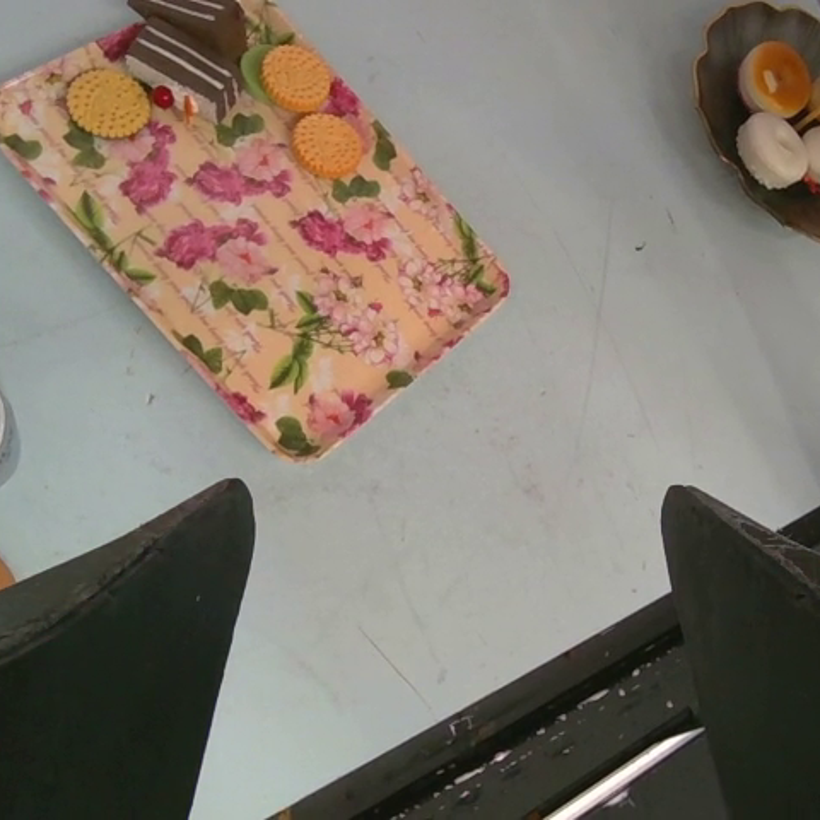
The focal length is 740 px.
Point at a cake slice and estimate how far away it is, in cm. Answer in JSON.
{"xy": [171, 60], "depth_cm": 46.2}
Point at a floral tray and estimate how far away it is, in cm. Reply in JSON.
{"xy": [313, 282], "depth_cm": 48.7}
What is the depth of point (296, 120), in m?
0.511
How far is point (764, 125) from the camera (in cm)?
62.5
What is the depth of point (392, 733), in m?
0.438
